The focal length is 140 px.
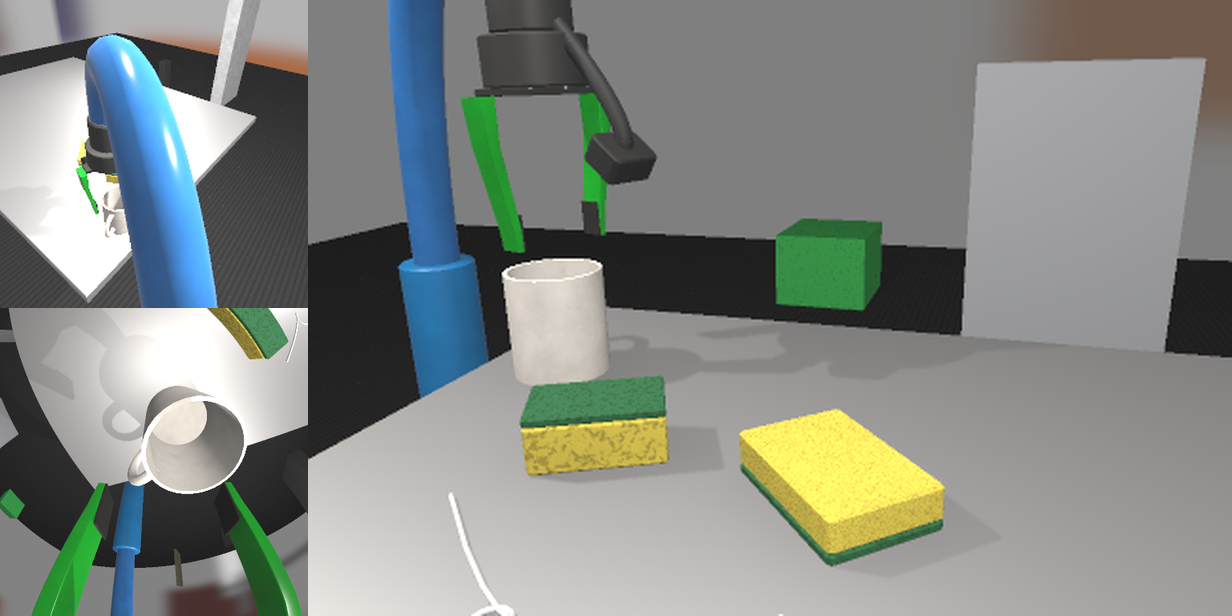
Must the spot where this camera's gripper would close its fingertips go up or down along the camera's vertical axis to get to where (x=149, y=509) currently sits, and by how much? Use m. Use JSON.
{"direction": "down", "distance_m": 0.541}

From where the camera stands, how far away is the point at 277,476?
137.4cm

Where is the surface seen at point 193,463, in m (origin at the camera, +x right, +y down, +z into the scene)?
(0.042, 0.001, 0.144)

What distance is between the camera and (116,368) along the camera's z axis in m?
0.128

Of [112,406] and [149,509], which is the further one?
[149,509]

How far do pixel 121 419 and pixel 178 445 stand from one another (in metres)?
0.080

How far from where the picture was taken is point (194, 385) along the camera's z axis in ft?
0.462

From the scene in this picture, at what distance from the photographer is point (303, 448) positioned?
3.679 ft

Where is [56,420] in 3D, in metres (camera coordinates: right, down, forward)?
(-0.139, -0.059, 0.159)

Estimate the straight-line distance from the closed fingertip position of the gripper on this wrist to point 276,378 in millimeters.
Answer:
226

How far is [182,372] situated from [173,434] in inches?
3.06

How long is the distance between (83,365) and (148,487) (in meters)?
1.332

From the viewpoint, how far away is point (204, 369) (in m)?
0.129

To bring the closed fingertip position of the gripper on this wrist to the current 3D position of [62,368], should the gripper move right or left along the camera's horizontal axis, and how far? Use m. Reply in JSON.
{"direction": "left", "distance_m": 0.121}

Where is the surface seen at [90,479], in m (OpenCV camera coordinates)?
(-0.110, 0.030, 0.221)

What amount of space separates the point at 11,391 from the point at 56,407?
4.962 ft

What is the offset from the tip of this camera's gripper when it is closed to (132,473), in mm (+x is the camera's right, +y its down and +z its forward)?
(-31, -10, 48)

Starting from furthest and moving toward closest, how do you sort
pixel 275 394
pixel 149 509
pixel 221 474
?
pixel 149 509 > pixel 275 394 > pixel 221 474

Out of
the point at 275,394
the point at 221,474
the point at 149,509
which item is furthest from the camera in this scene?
the point at 149,509

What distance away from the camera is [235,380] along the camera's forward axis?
133 mm

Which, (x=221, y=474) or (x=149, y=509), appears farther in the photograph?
(x=149, y=509)

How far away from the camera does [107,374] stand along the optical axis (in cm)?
13.1

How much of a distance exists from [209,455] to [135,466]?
8.0 cm

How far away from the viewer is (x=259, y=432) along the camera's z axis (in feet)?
0.564

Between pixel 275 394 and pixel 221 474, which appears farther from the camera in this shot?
pixel 275 394

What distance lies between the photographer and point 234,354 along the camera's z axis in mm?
113

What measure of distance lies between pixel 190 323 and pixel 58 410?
19.9 cm
